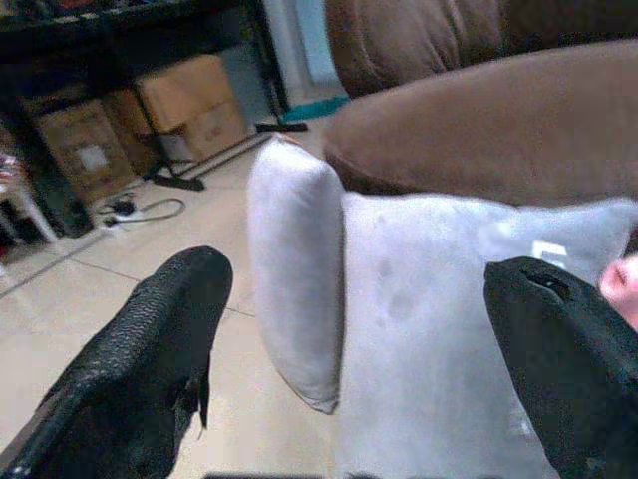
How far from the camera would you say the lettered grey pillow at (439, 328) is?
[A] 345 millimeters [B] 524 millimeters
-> [A] 345 millimeters
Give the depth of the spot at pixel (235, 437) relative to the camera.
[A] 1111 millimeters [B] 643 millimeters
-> [B] 643 millimeters
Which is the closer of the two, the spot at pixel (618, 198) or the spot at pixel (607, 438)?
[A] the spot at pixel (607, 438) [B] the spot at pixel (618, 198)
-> [A] the spot at pixel (607, 438)
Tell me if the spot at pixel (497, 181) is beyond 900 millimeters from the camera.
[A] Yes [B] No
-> [B] No
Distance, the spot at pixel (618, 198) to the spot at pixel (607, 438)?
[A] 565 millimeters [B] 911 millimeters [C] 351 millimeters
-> [C] 351 millimeters
